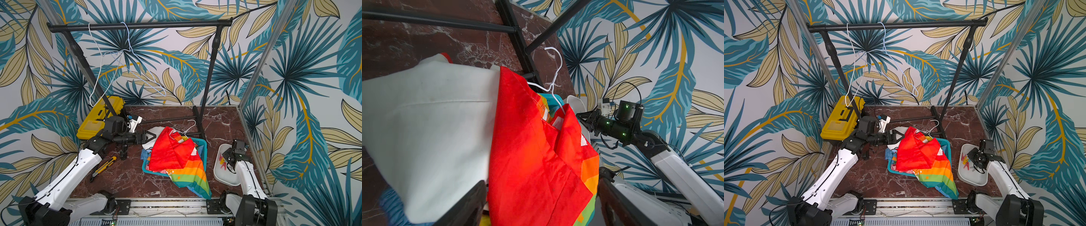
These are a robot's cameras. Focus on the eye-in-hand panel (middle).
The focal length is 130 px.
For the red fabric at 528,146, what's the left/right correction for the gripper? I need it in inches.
left by 0.8
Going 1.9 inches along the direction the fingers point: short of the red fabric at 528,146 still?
yes
